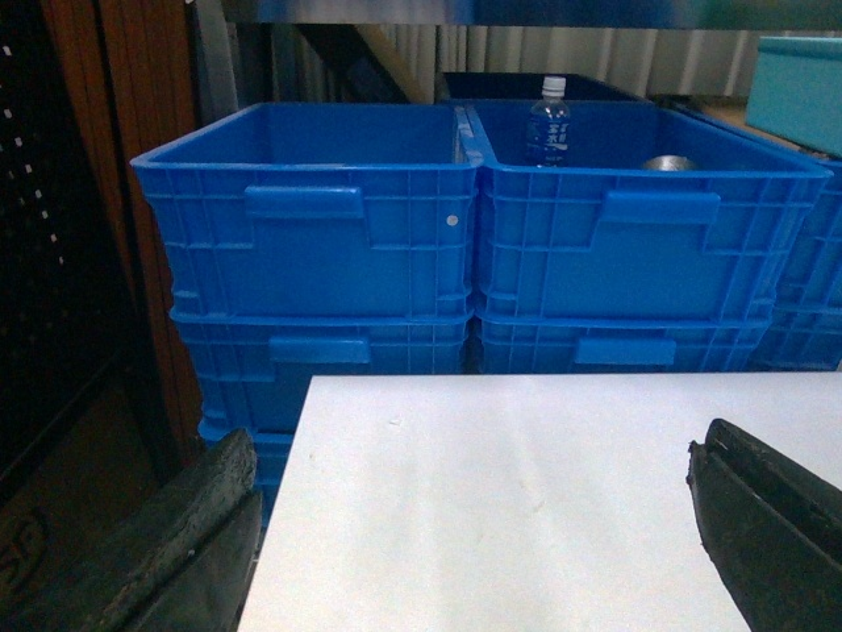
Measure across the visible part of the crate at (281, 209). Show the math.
Actual span ~ 28.7 cm
Opposite edges: (154, 208), (471, 212)
Span in the image = sqrt((471 - 154)**2 + (212 - 208)**2) = 317 px
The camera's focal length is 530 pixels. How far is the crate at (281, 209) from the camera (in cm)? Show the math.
Depth = focal length * actual span / span in the image = 530 * 28.7 / 317 = 48.0 cm
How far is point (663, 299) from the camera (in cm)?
53.9
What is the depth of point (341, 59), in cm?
123.0
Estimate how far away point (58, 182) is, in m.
0.792
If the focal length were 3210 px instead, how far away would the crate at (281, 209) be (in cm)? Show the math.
Depth = focal length * actual span / span in the image = 3210 * 28.7 / 317 = 290.6 cm
